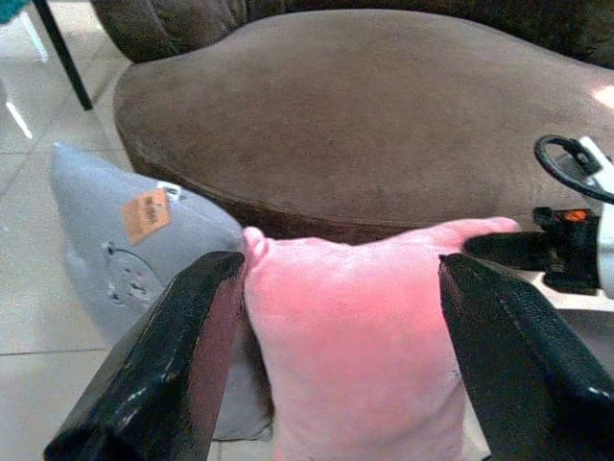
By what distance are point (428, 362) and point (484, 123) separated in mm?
267

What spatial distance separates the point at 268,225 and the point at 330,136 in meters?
0.115

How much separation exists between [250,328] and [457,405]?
251mm

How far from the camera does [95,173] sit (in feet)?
1.237

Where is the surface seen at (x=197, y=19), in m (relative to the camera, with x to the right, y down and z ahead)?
(-0.168, -0.311, 0.562)

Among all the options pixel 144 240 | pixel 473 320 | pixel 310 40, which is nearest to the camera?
pixel 473 320

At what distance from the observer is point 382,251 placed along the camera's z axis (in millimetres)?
364

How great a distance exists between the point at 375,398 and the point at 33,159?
1009mm

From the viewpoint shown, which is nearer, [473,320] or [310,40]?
[473,320]

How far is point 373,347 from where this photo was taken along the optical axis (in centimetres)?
36.3

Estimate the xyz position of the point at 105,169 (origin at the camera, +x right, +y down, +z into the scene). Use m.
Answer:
(-0.203, -0.062, 0.379)

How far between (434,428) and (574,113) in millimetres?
412

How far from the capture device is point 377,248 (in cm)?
36.9

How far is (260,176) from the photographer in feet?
1.320

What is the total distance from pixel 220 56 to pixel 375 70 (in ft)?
0.684

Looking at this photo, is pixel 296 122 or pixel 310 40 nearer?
pixel 296 122

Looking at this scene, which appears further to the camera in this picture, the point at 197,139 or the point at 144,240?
the point at 197,139

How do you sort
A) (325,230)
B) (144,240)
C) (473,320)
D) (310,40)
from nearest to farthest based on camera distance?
(473,320)
(144,240)
(325,230)
(310,40)

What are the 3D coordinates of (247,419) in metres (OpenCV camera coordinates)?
(-0.090, 0.254, 0.531)

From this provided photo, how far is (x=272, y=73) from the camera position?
471mm

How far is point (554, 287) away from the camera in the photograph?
0.979ft

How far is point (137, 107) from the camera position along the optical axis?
1.593 ft

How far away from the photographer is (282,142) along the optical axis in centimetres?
41.0
